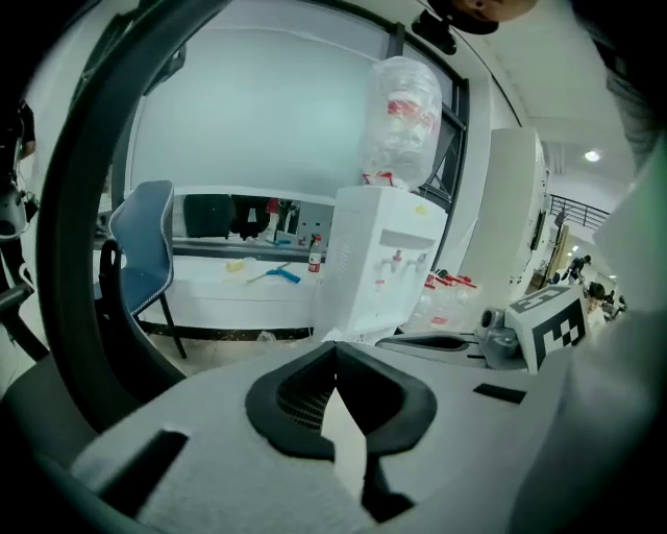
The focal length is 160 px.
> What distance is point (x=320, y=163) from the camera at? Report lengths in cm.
91.0 cm
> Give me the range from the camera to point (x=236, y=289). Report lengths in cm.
67.9 cm
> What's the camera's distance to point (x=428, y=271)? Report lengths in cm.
52.4 cm
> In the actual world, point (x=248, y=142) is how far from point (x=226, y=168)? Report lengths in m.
0.201 m
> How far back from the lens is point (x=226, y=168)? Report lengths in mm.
753 mm
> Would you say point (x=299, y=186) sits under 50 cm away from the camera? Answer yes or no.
No
